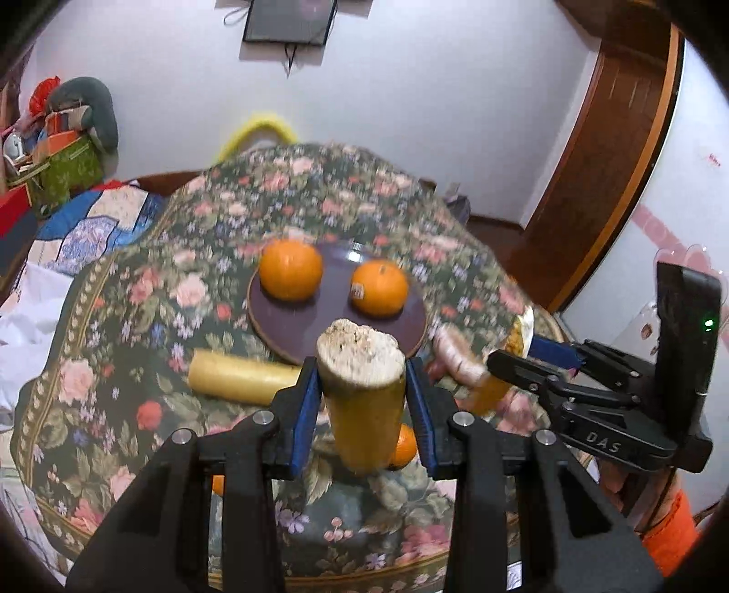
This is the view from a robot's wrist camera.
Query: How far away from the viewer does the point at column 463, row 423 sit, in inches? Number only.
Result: 2.8
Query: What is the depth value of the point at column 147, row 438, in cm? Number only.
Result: 14.1
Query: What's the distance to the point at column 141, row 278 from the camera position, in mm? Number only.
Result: 260
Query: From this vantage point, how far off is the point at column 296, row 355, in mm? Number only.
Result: 233
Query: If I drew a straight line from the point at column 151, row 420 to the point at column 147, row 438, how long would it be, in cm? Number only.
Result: 1.5
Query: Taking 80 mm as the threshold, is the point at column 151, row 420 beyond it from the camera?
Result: yes
